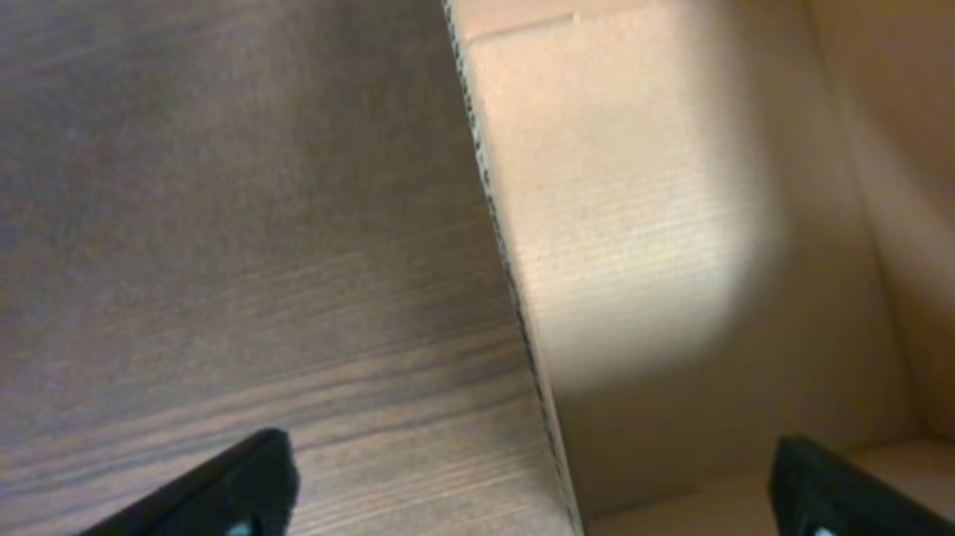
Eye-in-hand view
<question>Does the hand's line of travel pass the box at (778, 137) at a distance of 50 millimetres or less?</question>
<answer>No.</answer>
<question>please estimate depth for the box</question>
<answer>209 millimetres.</answer>
